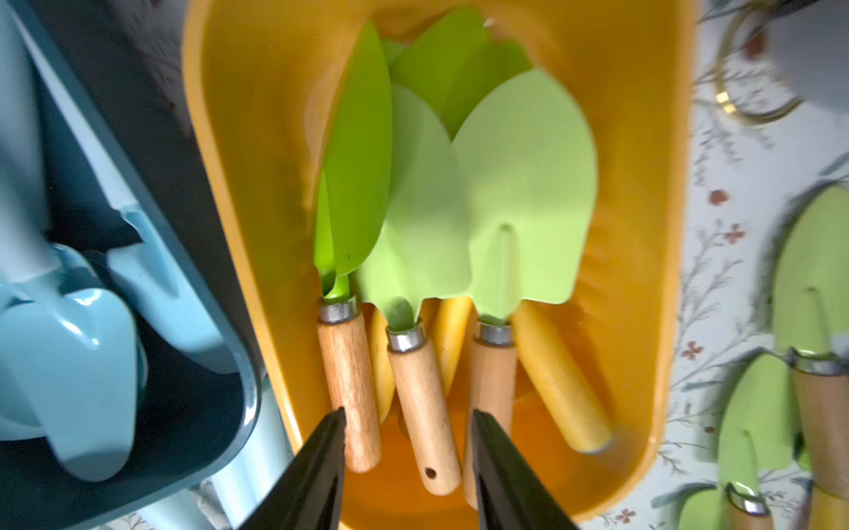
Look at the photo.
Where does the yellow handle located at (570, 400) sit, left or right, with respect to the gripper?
right

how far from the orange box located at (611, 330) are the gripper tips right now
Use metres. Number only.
0.111

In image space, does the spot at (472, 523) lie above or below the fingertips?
below

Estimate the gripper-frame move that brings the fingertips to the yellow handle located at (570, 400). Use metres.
right by 0.079, down by 0.037, forward by 0.042

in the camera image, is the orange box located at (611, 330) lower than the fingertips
no

